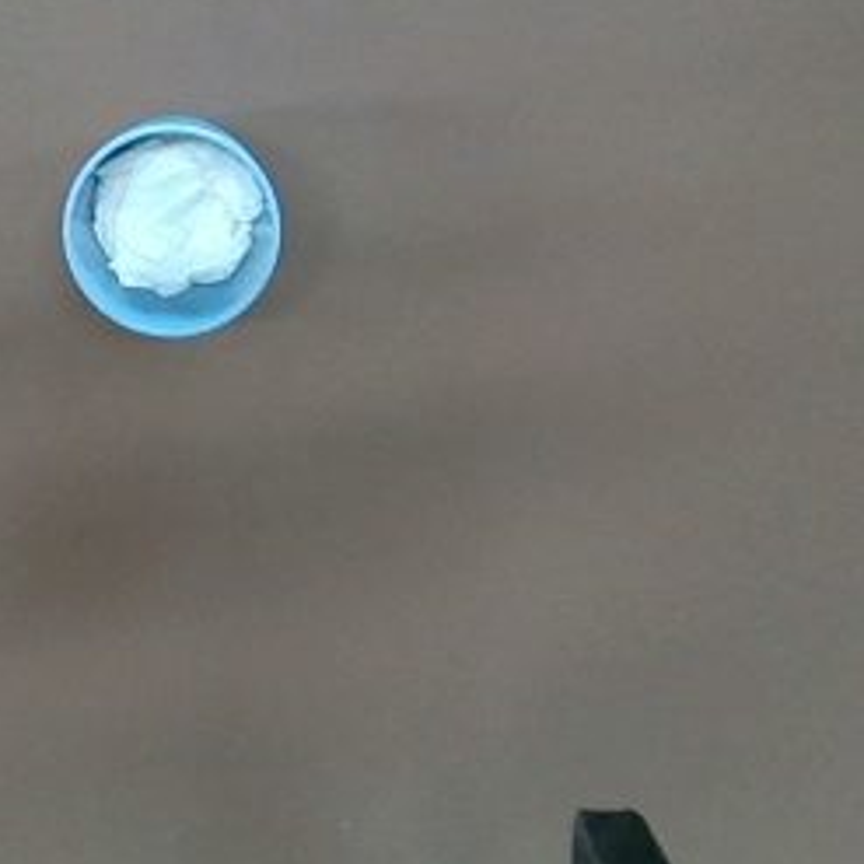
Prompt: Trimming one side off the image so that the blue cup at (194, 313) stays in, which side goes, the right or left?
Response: Right

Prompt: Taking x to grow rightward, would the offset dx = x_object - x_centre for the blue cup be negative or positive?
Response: Negative

